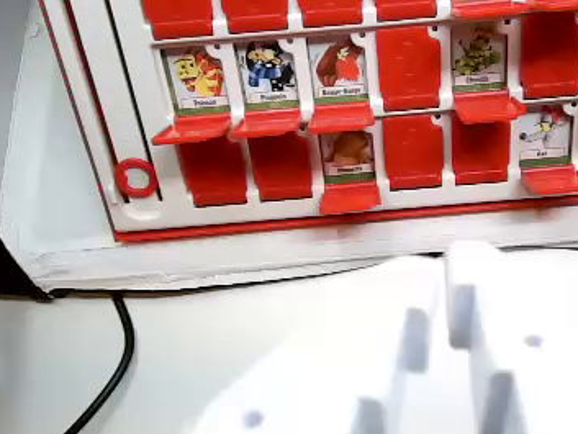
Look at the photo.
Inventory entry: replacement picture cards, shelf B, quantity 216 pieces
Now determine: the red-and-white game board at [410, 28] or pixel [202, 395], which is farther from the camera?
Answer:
pixel [202, 395]
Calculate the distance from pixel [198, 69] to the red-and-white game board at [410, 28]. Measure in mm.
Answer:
about 96 mm
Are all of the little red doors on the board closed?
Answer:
No, several of them are flipped open to show pictures.
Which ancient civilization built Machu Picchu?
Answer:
The Inca
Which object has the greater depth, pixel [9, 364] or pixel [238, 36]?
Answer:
pixel [9, 364]
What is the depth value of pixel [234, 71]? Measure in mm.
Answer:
about 259 mm
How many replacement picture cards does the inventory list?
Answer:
The inventory lists 216 pieces.
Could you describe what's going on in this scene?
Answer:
A red and white board with rows of little flip-down doors sits at the top of the view, and some doors are open to show cartoon character cards. A black cable runs over the pale surface below it. A blurry white shape, probably part of the gripper, fills the lower right.
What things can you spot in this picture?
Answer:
Flip-door board, picture cards, red ring, black cable, blurry white gripper
